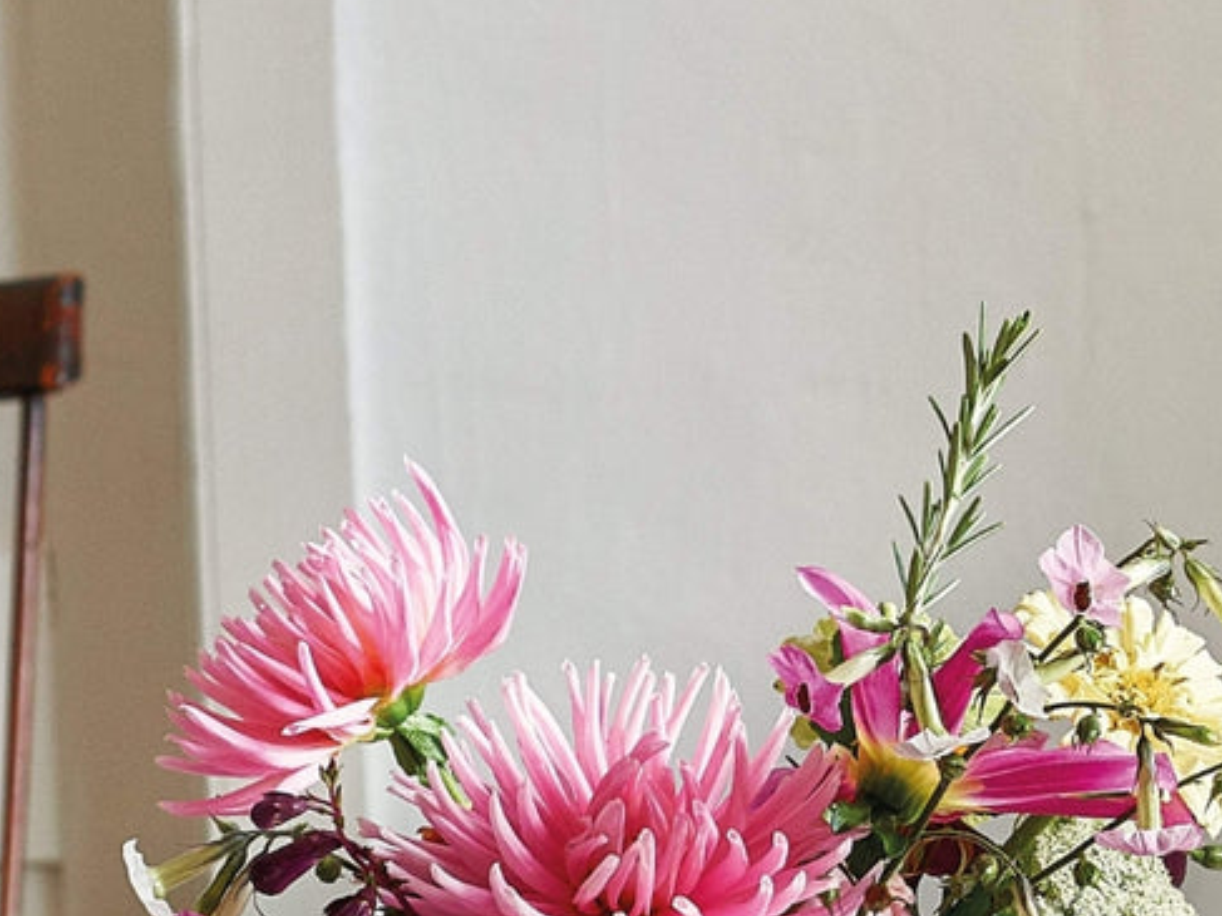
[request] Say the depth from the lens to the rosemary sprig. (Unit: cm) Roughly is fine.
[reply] About 108 cm.
